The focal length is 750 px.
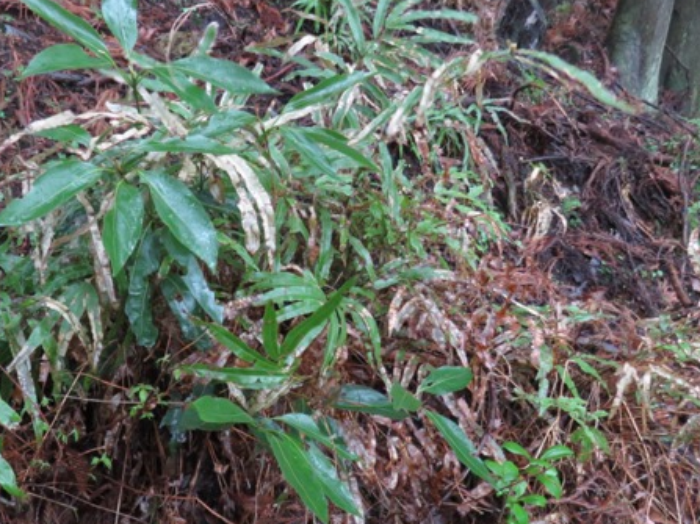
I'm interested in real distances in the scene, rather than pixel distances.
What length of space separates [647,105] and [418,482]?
2984mm

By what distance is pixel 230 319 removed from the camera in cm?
167

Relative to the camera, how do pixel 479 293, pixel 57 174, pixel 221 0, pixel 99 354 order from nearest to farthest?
pixel 57 174 < pixel 99 354 < pixel 479 293 < pixel 221 0

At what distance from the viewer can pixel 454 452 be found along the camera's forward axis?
70.9 inches

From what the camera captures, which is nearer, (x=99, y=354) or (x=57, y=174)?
(x=57, y=174)

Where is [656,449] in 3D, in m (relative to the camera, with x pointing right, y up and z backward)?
(0.82, -0.51, -2.12)

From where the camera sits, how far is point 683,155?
3.68 m

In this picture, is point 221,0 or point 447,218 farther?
point 221,0

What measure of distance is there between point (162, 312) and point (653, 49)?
4.29 meters

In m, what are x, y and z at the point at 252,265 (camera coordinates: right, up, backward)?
(-0.21, -0.01, -1.63)

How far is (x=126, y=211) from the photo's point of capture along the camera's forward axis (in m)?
1.32

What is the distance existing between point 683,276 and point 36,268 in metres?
2.56

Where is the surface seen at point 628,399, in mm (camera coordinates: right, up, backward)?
(749, -379, -2140)

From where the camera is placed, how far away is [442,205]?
2350mm

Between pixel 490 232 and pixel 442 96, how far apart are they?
579 millimetres

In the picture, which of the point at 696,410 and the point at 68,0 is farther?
the point at 68,0

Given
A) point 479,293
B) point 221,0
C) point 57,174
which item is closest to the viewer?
point 57,174

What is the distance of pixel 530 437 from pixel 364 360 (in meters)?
0.52

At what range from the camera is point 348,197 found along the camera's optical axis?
2.05 metres

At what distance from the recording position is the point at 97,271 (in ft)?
4.89

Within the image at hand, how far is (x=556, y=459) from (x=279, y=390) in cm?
81

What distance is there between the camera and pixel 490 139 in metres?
3.38

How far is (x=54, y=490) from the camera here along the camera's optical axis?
1.64 m
